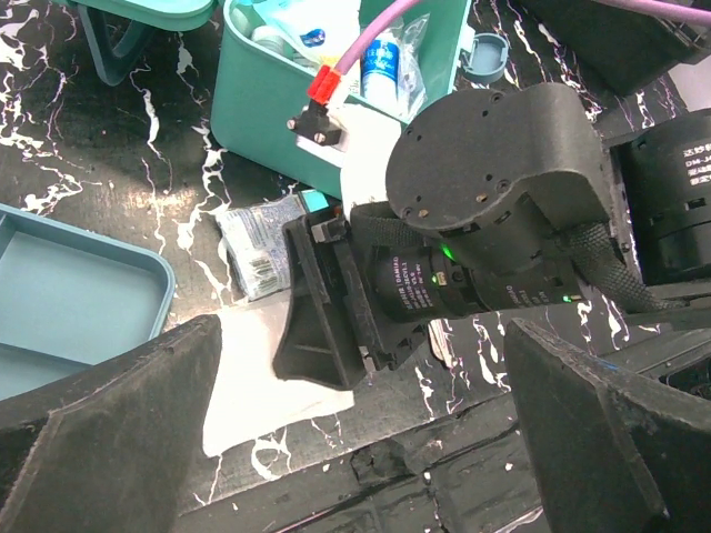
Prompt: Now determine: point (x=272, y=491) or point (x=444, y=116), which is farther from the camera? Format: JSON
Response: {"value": "point (x=272, y=491)"}

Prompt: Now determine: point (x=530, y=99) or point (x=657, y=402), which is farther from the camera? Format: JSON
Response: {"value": "point (x=530, y=99)"}

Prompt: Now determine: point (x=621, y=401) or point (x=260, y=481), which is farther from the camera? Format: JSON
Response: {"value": "point (x=260, y=481)"}

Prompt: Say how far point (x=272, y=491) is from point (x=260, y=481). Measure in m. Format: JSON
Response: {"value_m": 0.012}

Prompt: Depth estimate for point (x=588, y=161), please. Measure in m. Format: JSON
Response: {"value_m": 0.153}

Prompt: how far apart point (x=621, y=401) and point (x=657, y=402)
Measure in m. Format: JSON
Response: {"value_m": 0.005}

